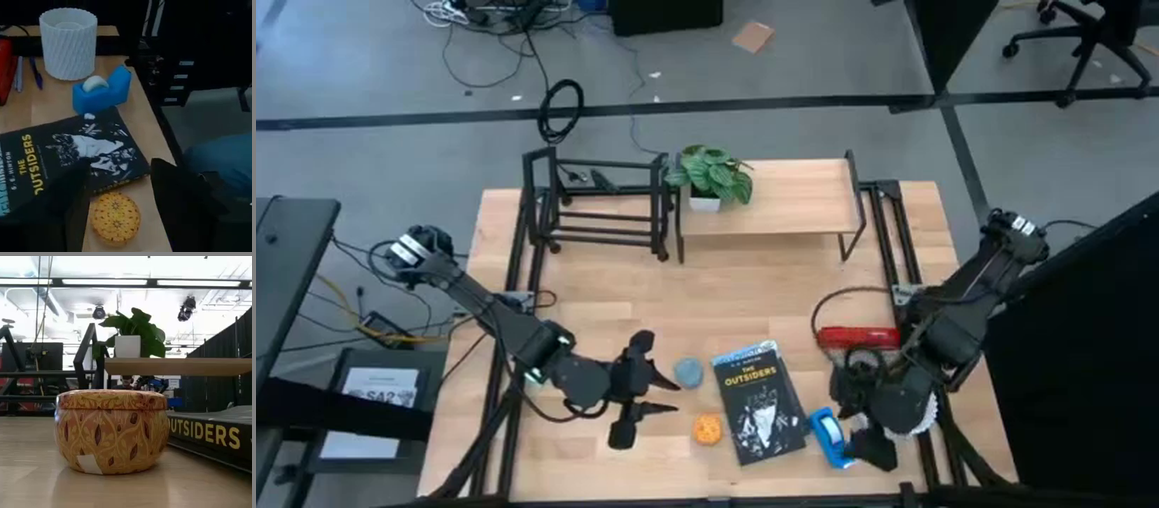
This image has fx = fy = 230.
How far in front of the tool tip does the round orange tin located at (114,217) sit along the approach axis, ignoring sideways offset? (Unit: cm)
Approx. 12.5 cm.
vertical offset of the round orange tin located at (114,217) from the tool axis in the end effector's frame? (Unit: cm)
Down 14.1 cm.
